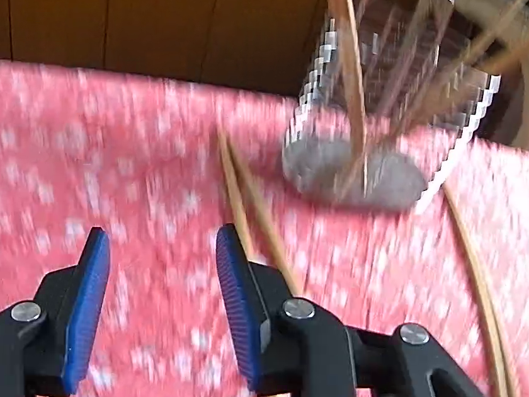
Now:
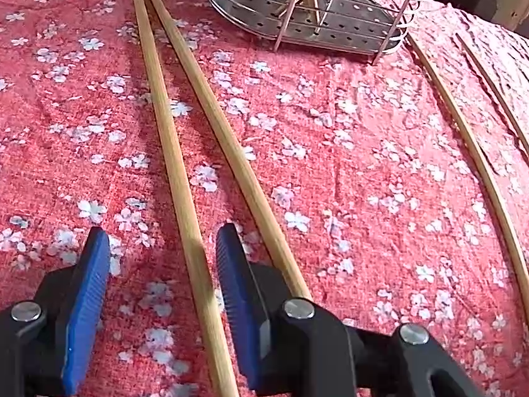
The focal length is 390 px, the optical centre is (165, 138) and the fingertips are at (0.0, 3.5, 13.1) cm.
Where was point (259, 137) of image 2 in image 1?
[315, 284]
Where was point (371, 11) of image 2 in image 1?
[408, 167]
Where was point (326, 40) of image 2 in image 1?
[369, 200]
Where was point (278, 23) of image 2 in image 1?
[335, 186]
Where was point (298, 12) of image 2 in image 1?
[350, 176]
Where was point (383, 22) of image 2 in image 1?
[416, 182]
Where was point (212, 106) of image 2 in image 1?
[284, 261]
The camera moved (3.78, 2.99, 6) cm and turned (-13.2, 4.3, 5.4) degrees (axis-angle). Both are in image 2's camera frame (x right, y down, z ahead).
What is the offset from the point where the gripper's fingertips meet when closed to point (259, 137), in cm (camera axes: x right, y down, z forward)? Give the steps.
In image 1: (315, 284)
Lens distortion: too large to triangulate
Depth by eye ≈ 17.0 cm
Right of the camera = (x - centre x) × depth / focal length = (259 - 165) × 17.0 / 390 = 4.1 cm
Down from the camera = (y - centre y) × depth / focal length = (137 - 138) × 17.0 / 390 = 0.0 cm
From the fingertips = (right, down, depth) - fingertips = (4.1, 0.0, 17.0) - (0.0, 3.5, 13.1) = (4.1, -3.5, 3.9) cm
Is that point where the fingertips would close? no
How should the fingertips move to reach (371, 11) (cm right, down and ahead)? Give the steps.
In image 1: (408, 167)
Lens distortion: too large to triangulate
Depth by eye ≈ 24.8 cm
Right of the camera ≈ 15.3 cm
Down from the camera ≈ -9.5 cm
From the fingertips = (right, down, depth) - fingertips = (15.3, -9.5, 24.8) - (0.0, 3.5, 13.1) = (15.3, -13.0, 11.7) cm
Is that point where the fingertips would close? no
